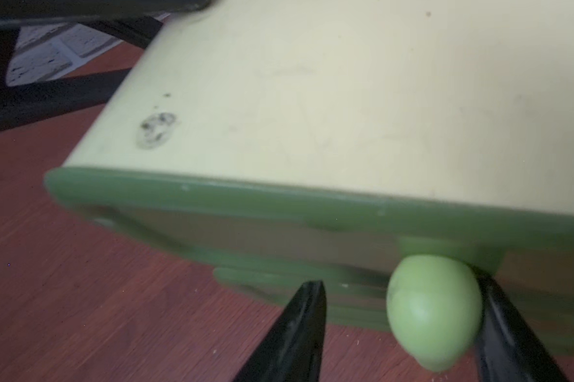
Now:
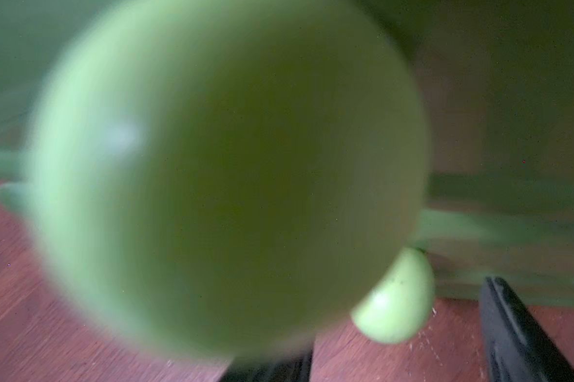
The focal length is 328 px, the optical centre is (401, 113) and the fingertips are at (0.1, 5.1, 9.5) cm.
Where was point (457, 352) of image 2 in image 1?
out of view
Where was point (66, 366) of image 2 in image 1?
out of view
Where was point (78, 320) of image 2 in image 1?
[168, 346]
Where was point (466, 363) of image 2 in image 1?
out of view
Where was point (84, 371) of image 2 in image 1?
out of view
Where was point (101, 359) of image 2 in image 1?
[188, 379]
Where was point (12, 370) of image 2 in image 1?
out of view
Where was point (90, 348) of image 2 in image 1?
[179, 370]
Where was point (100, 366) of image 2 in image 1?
out of view
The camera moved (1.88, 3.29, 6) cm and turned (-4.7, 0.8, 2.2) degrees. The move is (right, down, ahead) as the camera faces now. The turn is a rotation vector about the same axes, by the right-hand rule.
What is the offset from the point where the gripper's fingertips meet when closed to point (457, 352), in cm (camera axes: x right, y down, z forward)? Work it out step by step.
In image 1: out of view, so can't triangulate
Depth by eye ≈ 16.7 cm
Right of the camera ≈ 2.9 cm
Down from the camera ≈ 11.4 cm
From the fingertips = (right, down, depth) - fingertips = (2.9, 11.4, 16.7) - (0.1, 5.1, 9.5) = (2.8, 6.3, 7.2) cm
Between the fingers? no
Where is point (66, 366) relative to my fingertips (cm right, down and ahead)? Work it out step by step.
In image 1: out of view, so can't triangulate
Depth by eye ≈ 17.6 cm
Right of the camera ≈ -18.0 cm
Down from the camera ≈ 12.7 cm
From the fingertips = (right, down, depth) - fingertips = (-18.0, 12.7, 17.6) - (0.1, 5.1, 9.5) = (-18.1, 7.6, 8.1) cm
Between the fingers? no
